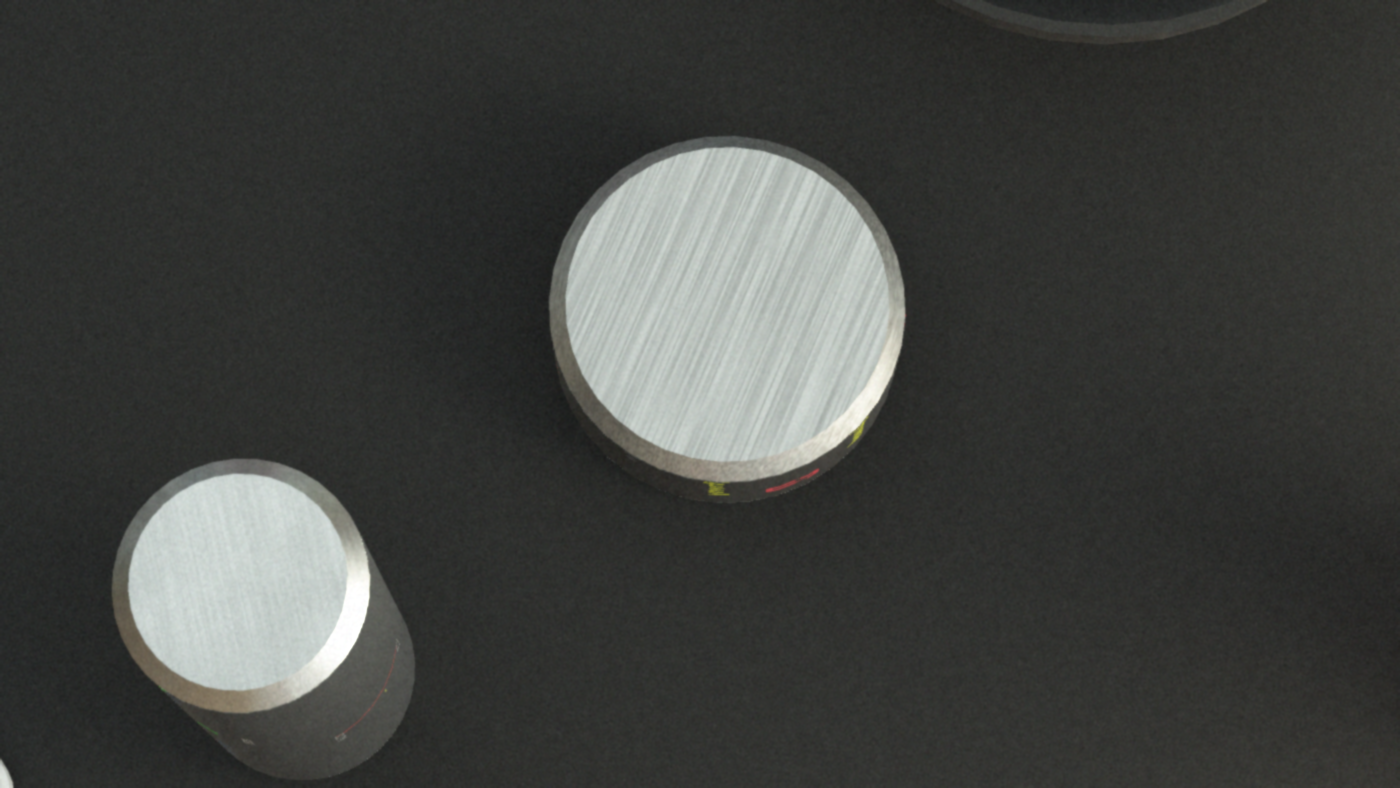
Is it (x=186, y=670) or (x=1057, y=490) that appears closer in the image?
(x=186, y=670)

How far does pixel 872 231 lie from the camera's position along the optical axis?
0.843 metres

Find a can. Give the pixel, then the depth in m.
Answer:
(726, 318), 0.838 m

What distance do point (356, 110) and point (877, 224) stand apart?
13.8cm

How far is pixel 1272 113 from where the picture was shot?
0.886 meters

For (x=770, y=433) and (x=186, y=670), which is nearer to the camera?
(x=186, y=670)

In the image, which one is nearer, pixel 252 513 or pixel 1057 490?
pixel 252 513

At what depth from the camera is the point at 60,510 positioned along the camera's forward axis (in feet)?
2.830

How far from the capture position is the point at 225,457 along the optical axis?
865 mm

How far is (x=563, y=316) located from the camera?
0.838 meters

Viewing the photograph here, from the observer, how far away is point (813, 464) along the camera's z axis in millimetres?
840

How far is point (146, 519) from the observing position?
28.62 inches

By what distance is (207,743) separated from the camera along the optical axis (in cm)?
85.0

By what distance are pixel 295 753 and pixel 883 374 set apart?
0.542ft

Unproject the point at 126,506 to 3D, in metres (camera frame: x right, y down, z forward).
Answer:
(-0.140, 0.027, 0.863)

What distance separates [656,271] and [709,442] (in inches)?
1.71

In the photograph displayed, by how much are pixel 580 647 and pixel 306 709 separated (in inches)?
5.04

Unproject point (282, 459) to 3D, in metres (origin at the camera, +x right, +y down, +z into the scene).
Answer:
(-0.102, 0.016, 0.865)
